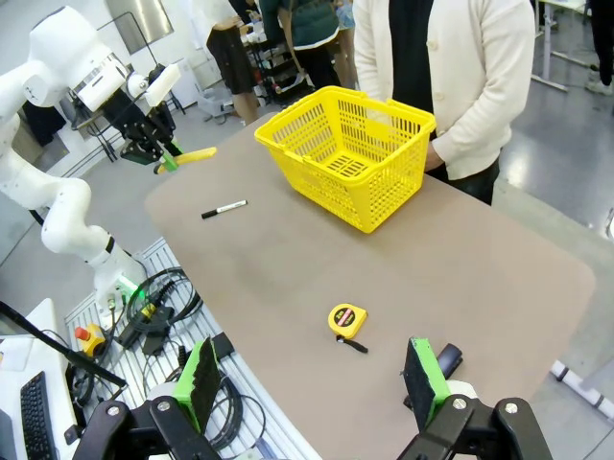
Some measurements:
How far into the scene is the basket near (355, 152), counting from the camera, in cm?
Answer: The camera is 91.4 cm from the basket near (355, 152).
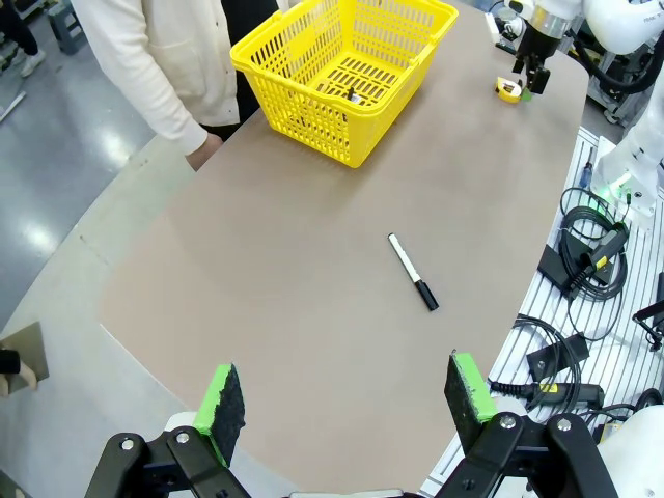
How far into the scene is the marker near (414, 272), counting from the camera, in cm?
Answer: The camera is 56.3 cm from the marker near (414, 272).
